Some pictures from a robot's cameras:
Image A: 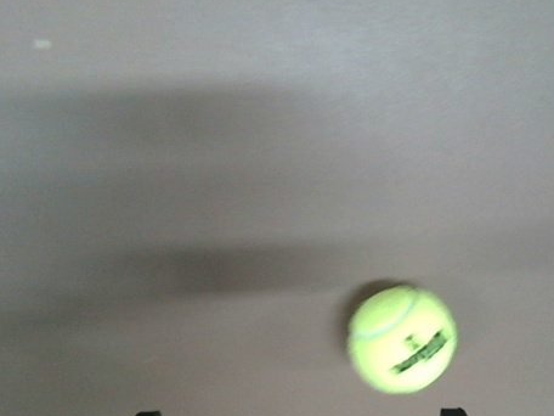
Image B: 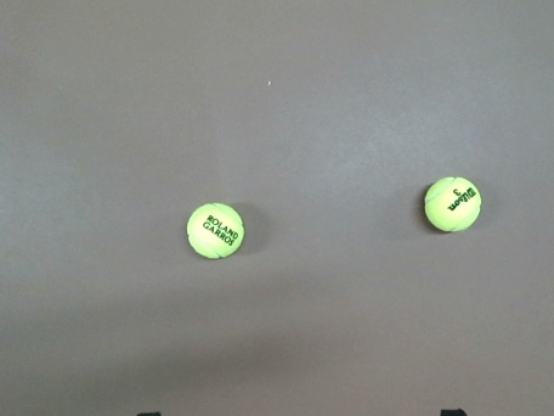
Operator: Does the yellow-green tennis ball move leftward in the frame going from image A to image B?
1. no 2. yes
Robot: 2
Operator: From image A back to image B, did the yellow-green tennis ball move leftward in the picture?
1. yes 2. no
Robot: 1
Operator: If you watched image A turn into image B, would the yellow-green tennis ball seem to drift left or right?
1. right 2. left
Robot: 2
